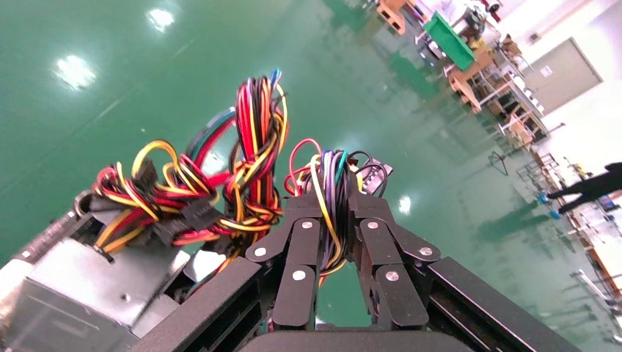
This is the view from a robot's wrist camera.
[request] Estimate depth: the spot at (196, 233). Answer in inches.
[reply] 9.1in
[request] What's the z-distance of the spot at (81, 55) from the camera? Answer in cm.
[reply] 133.8cm
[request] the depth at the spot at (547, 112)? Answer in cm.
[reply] 539.7cm
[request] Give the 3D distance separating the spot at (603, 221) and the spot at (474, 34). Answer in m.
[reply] 3.111m
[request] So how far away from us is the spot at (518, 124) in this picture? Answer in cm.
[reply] 542.8cm
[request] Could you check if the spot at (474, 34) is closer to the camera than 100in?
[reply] No
